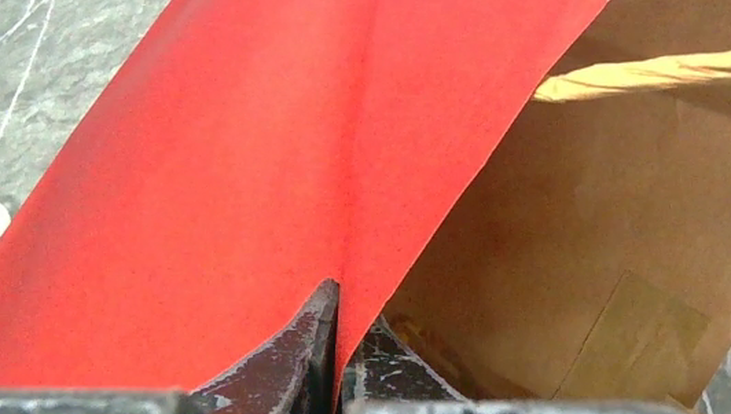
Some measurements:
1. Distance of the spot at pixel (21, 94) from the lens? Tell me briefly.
The spot at pixel (21, 94) appears at a camera distance of 44.9 centimetres.
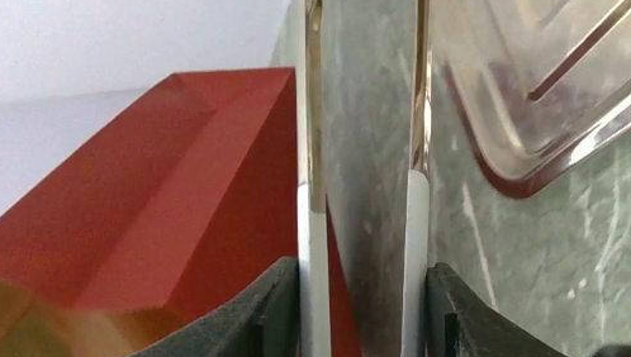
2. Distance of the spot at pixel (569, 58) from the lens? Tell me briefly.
The spot at pixel (569, 58) appears at a camera distance of 21.9 centimetres.
